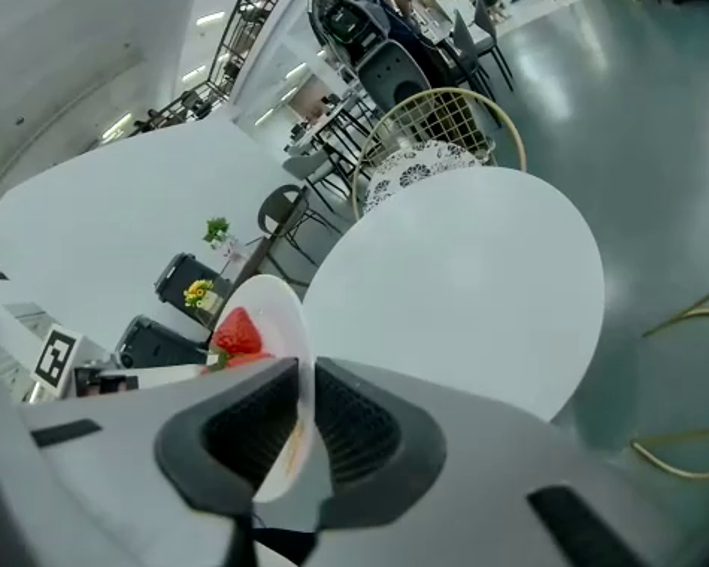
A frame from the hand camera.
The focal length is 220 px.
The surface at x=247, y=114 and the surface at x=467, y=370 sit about six hundred ten centimetres from each other.
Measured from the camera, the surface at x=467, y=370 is twenty-four centimetres away.
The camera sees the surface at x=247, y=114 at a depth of four hundred centimetres.
